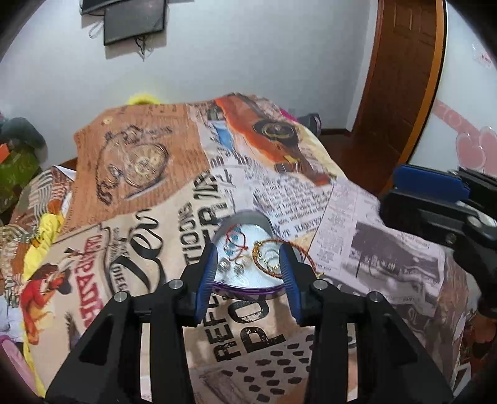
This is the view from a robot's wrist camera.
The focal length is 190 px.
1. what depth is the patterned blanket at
392 mm
